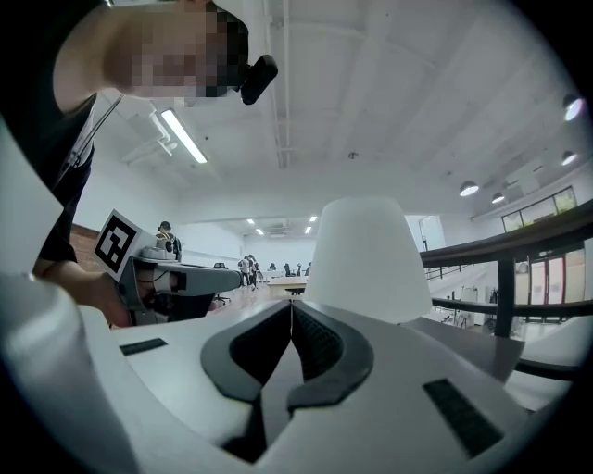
Query: distance from camera to point (x=405, y=151)?
A. 139 cm B. 69 cm C. 568 cm D. 281 cm
Result: D.
Query: Looking at this photo, what's the depth of point (x=300, y=153)?
A. 305 cm B. 1141 cm C. 590 cm
Result: A.
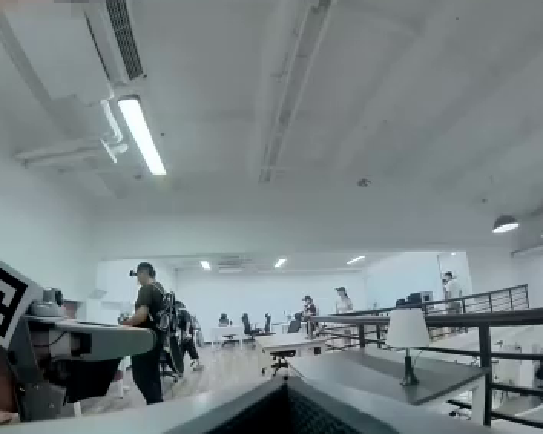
Query: distance from camera to point (x=161, y=117)?
A. 271 cm B. 180 cm
Result: A.
Query: Looking at this photo, what's the depth of point (x=341, y=124)?
A. 169 cm B. 331 cm
Result: B.
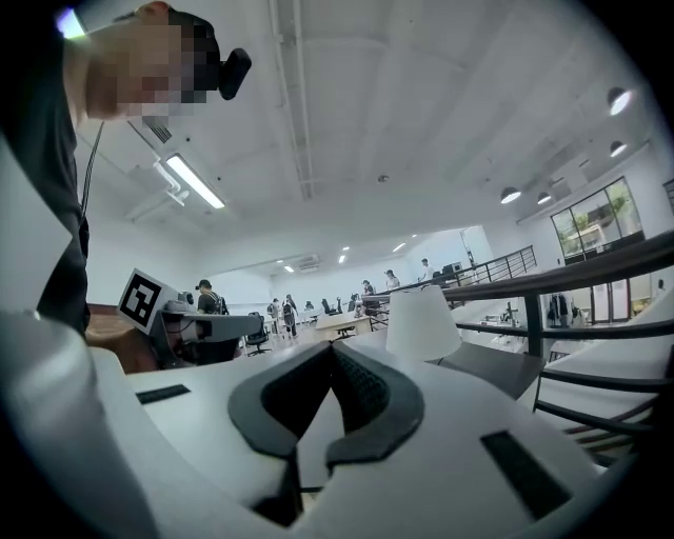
Query: distance from camera to point (x=433, y=355)?
A. 30 cm B. 14 cm
Result: A.
Query: Looking at this photo, what's the depth of point (x=413, y=135)?
A. 234 cm B. 112 cm
Result: A.
